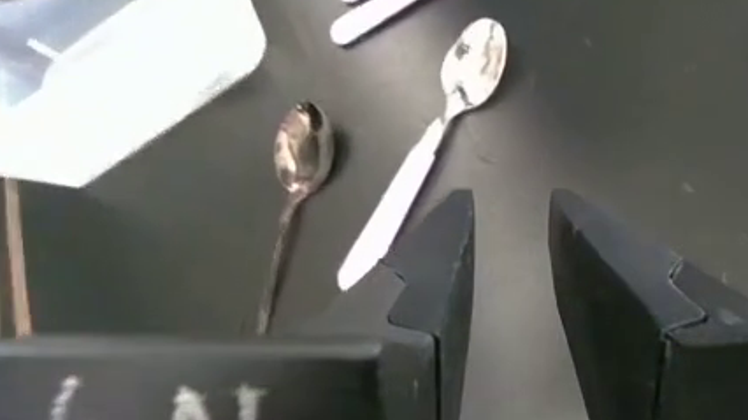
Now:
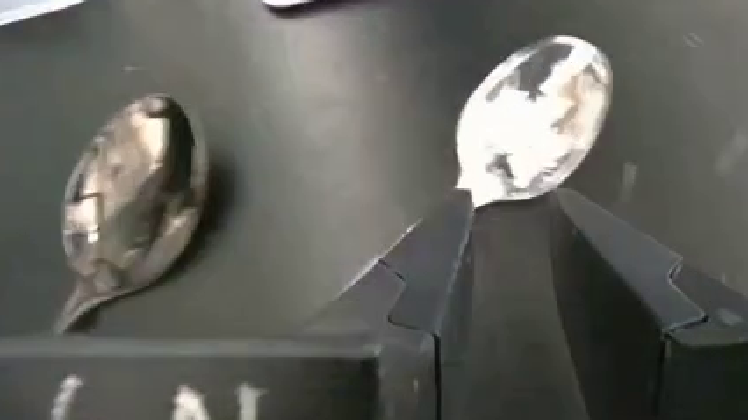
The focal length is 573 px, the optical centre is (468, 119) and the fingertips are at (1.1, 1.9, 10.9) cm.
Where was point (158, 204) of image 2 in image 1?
[314, 144]
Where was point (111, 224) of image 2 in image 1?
[297, 156]
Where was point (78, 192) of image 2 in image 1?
[279, 147]
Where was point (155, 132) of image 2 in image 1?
[304, 117]
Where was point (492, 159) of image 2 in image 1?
[454, 87]
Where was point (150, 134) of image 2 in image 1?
[303, 118]
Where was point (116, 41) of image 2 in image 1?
[272, 86]
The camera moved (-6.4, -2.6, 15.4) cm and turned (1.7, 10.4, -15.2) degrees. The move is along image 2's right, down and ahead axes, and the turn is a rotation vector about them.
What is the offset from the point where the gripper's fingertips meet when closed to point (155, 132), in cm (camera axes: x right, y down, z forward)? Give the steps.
Match in image 1: (304, 117)
Lens distortion: small
With the camera's turn undone = (304, 117) rotated by (-1.7, -10.4, 15.2) degrees = (190, 74)
Parallax in y = 74 − 132 = -58 px
Pixels from centre = 74 − 119 = -45 px
Depth = (focal length × move down − pixels from centre × move ahead) / parallax = (573 × (-2.6) − (-45) × 15.4) / (-58) = (-1489.8 − (-693)) / (-58) = -796.8 / (-58) = 13.7 cm
Right of the camera = (x − centre x) × depth / focal length = (155 − 468) × 13.7 / 573 = -7.5 cm
Down from the camera = (y − centre y) × depth / focal length = (132 − 119) × 13.7 / 573 = 0.3 cm
Offset = (right, down, depth) − fingertips = (-7.5, 0.3, 13.7) − (1.1, 1.9, 10.9) = (-8.6, -1.6, 2.8) cm
Between the fingers? no
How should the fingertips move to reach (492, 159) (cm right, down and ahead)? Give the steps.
Match in image 1: (454, 87)
Lens distortion: small
With the camera's turn undone = (454, 87) rotated by (-1.7, -10.4, 15.2) degrees = (357, 87)
Parallax in x = 357 − 492 = -135 px
Pixels from centre = 357 − 468 = -111 px
Depth = (focal length × move right − pixels from centre × move ahead) / parallax = (573 × (-6.4) − (-111) × 15.4) / (-135) = (-3667.2 − (-1709.4)) / (-135) = -1957.8 / (-135) = 14.5 cm
Right of the camera = (x − centre x) × depth / focal length = (492 − 468) × 14.5 / 573 = 0.6 cm
Down from the camera = (y − centre y) × depth / focal length = (159 − 119) × 14.5 / 573 = 1.0 cm
Offset = (right, down, depth) − fingertips = (0.6, 1.0, 14.5) − (1.1, 1.9, 10.9) = (-0.5, -0.9, 3.6) cm
Between the fingers? no
